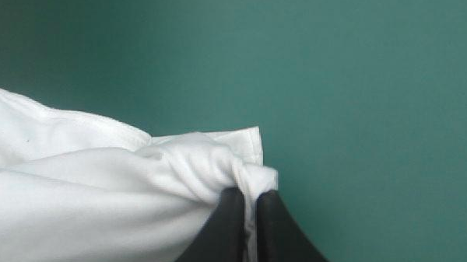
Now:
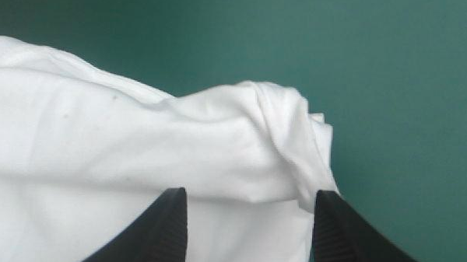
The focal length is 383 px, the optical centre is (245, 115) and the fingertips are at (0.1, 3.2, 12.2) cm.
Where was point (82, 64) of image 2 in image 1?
[33, 102]
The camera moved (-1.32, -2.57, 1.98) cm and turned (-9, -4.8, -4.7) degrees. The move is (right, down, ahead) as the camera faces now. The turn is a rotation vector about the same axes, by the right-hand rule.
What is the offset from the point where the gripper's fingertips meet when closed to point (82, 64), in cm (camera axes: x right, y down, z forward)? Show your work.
Same point in image 1: (33, 102)
Lens distortion: small
Without the rotation = (33, 102) rotated by (9, 4.8, 4.7) degrees = (73, 27)
Parallax in y = 27 − 64 = -37 px
Pixels from centre = 27 − 115 = -88 px
Depth = (focal length × move down − pixels from centre × move ahead) / parallax = (383 × (-2.57) − (-88) × 1.98) / (-37) = (-984.31 − (-174.24)) / (-37) = -810.07 / (-37) = 21.9 cm
Right of the camera = (x − centre x) × depth / focal length = (82 − 245) × 21.9 / 383 = -9.3 cm
Down from the camera = (y − centre y) × depth / focal length = (64 − 115) × 21.9 / 383 = -2.9 cm
From the fingertips = (right, down, depth) − fingertips = (-9.3, -2.9, 21.9) − (0.1, 3.2, 12.2) = (-9.4, -6.1, 9.7) cm
Is that point where the fingertips would close? no
